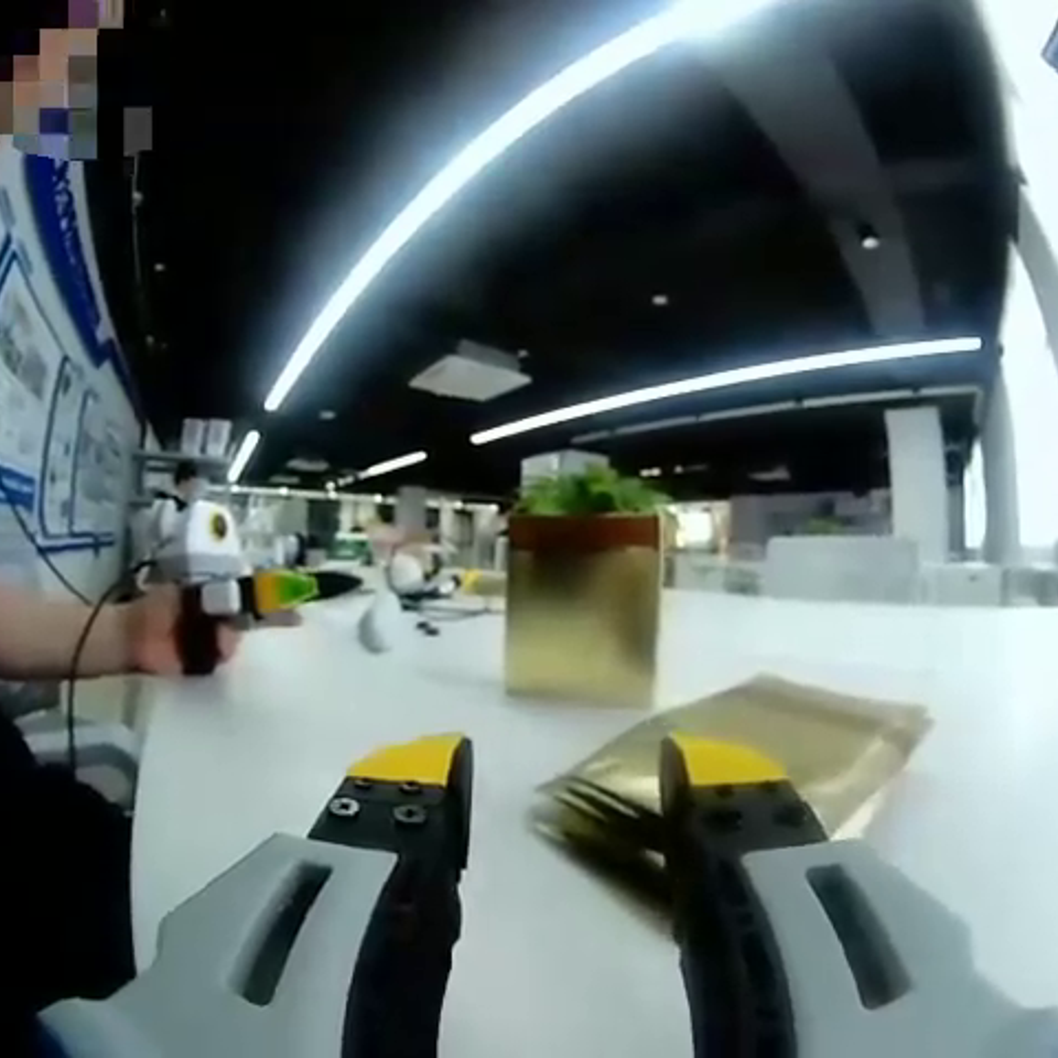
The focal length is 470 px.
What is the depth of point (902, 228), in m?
1.863
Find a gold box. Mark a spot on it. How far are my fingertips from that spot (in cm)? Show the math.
Where the fingertips would meet: pixel (597, 720), depth ~ 12.8 cm
Gold box: pixel (583, 574), depth ~ 35.1 cm
Forward = object depth - fingertip depth = 35.1 - 12.8 = 22.3 cm
Right of the fingertips ~ 0.7 cm
Down from the fingertips ~ -2.2 cm
Distance = sqrt(forward**2 + right**2 + down**2) = sqrt(22.3**2 + 0.7**2 + (-2.2)**2) = 22.4 cm
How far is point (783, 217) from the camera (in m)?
2.142
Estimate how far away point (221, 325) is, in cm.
317.3
